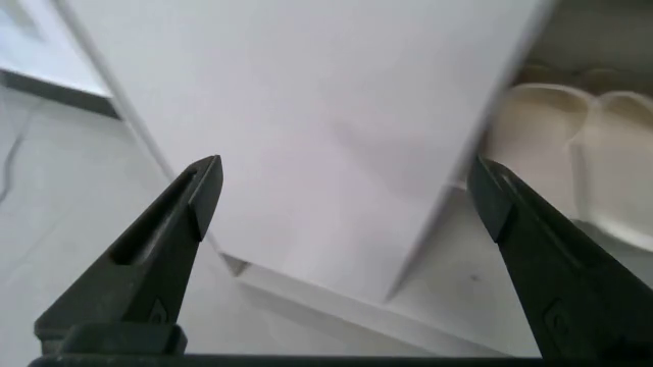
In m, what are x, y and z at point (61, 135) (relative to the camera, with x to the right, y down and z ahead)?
(-0.691, -0.127, 0.866)

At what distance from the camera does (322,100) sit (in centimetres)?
22.0

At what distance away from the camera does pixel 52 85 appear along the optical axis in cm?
87.1

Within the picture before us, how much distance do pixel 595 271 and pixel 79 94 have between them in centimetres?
108.2

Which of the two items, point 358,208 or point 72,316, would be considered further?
point 358,208

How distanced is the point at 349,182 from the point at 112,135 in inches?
32.76

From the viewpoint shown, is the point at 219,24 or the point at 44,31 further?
the point at 44,31

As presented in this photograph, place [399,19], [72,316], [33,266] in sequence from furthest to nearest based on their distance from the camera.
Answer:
[33,266] > [399,19] > [72,316]

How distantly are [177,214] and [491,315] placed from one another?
0.518m

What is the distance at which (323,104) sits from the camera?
222mm

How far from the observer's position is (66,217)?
742 millimetres

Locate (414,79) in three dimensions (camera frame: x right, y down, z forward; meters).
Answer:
(0.050, -0.058, 0.186)

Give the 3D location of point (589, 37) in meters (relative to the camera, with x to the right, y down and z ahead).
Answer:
(0.304, -0.168, 0.376)

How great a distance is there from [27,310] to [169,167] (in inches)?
21.64

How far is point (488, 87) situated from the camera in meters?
0.175

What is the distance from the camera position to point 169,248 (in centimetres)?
8.6

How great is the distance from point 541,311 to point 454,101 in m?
0.130

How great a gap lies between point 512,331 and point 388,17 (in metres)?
0.487

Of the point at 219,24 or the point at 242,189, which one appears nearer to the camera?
the point at 219,24

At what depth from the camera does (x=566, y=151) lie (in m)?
0.349

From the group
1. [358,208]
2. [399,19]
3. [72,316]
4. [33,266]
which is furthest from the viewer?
[33,266]

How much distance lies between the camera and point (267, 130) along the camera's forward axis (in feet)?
0.865

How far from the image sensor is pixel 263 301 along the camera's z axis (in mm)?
649
